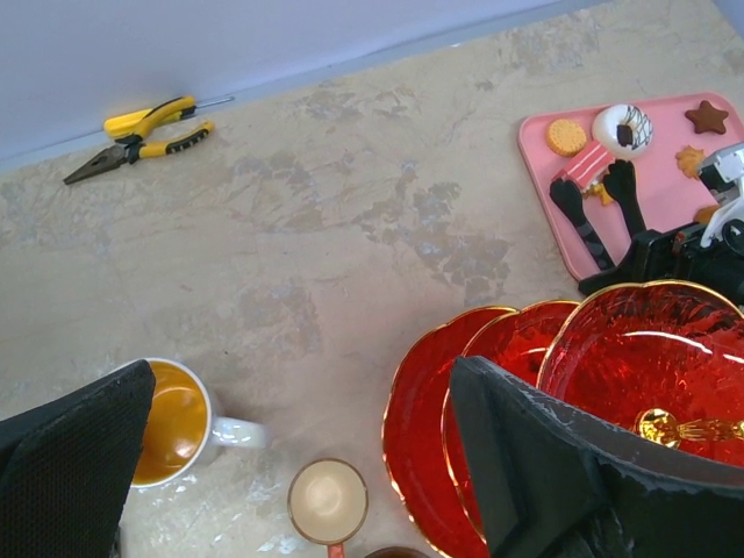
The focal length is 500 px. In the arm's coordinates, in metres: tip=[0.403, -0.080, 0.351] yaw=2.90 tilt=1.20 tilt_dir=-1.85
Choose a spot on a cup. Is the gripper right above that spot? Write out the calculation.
Cup: pixel (190, 429)
Where the gripper would land: (289, 440)
Error right in the picture ≈ -0.088 m
Error up in the picture ≈ 0.008 m
Picture right, in the arm's axes = (cos(yaw), sin(yaw)) = (cos(2.90), sin(2.90)) = (-0.971, 0.239)
Picture up, in the arm's axes = (-sin(yaw), cos(yaw)) = (-0.239, -0.971)
Move = error right · picture right + error up · picture up = -0.088 · (-0.971, 0.239) + 0.008 · (-0.239, -0.971) = (0.084, -0.029) m
Goal = tip + move = (0.403, -0.080) + (0.084, -0.029) = (0.487, -0.109) m
Distance to move = √(0.084² + (-0.029)²) = 0.089 m
Lined up (within 0.02 m)? 0.089 ≥ 0.02, so no
